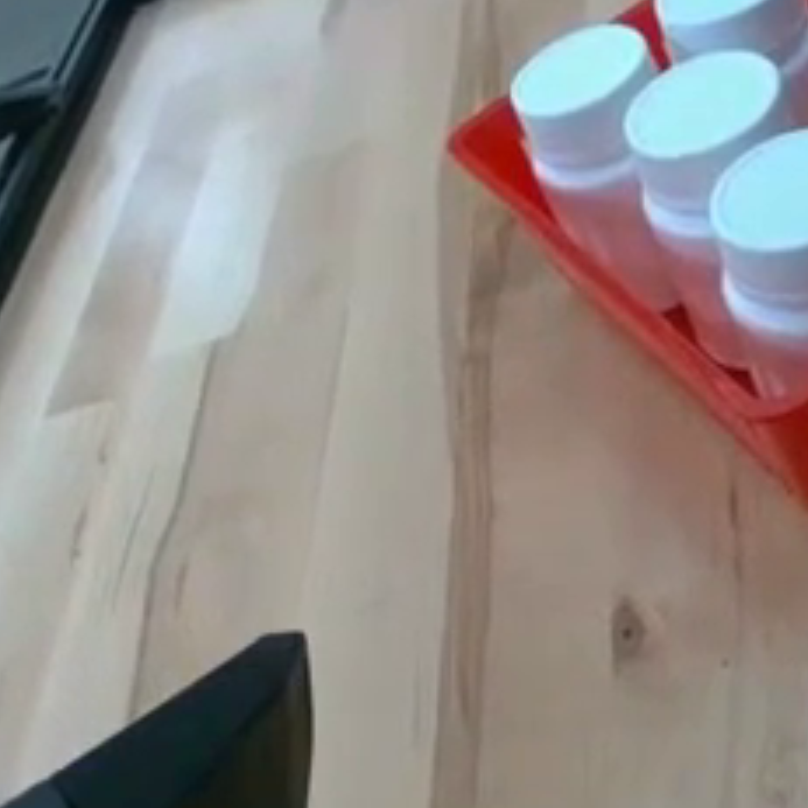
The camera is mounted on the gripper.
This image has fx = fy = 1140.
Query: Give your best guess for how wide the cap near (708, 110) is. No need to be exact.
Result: 38 millimeters
